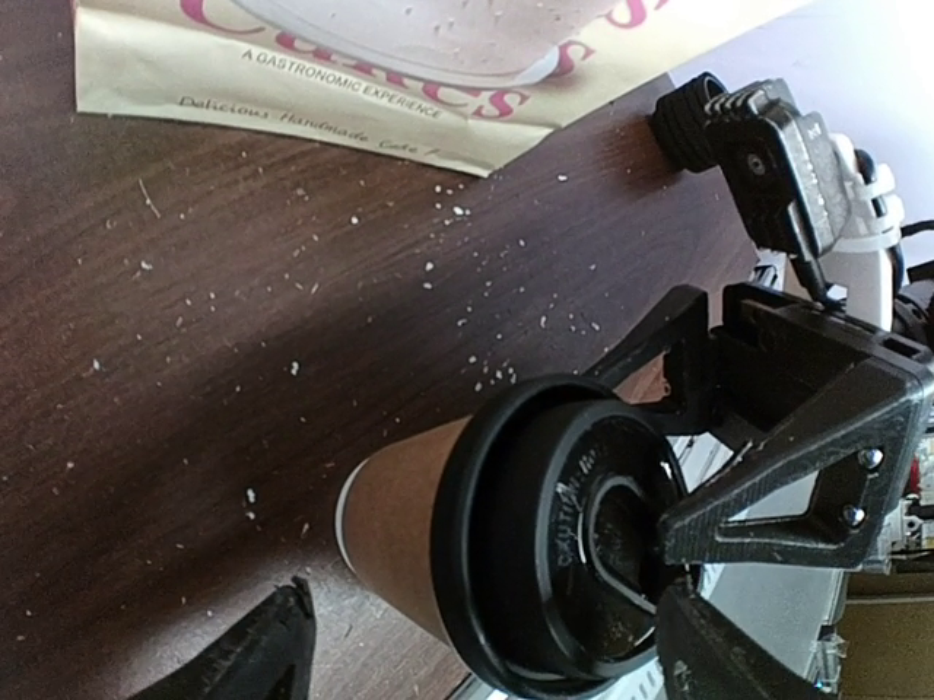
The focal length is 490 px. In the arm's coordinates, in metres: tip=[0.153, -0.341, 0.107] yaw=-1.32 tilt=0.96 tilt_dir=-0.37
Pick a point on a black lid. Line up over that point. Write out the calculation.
Black lid: pixel (549, 572)
Spot straight below the gripper: (485, 614)
Gap right in the picture ~ 0.007 m
Gap up in the picture ~ 0.010 m
Picture right, in the arm's axes = (cos(yaw), sin(yaw)) = (cos(-1.32), sin(-1.32)) = (0.248, -0.969)
Picture up, in the arm's axes = (-sin(yaw), cos(yaw)) = (0.969, 0.248)
Move = gap right * picture right + gap up * picture up = 0.007 * (0.248, -0.969) + 0.010 * (0.969, 0.248) = (0.011, -0.004) m
Target = tip + move = (0.153, -0.341) + (0.011, -0.004) = (0.164, -0.345) m
Distance to move = sqrt(0.011**2 + (-0.004)**2) = 0.012 m
Already lined up (within 0.02 m)? 0.012 < 0.02, so yes
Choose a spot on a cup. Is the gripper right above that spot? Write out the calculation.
Cup: pixel (493, 44)
Spot straight below the gripper: (485, 614)
Gap right in the picture ~ 0.001 m
Gap up in the picture ~ 0.166 m
Picture right, in the arm's axes = (cos(yaw), sin(yaw)) = (cos(-1.32), sin(-1.32)) = (0.248, -0.969)
Picture up, in the arm's axes = (-sin(yaw), cos(yaw)) = (0.969, 0.248)
Move = gap right * picture right + gap up * picture up = 0.001 * (0.248, -0.969) + 0.166 * (0.969, 0.248) = (0.161, 0.040) m
Target = tip + move = (0.153, -0.341) + (0.161, 0.040) = (0.314, -0.301) m
Distance to move = sqrt(0.161**2 + 0.040**2) = 0.166 m
Lined up (within 0.02 m)? 0.166 >= 0.02, so no
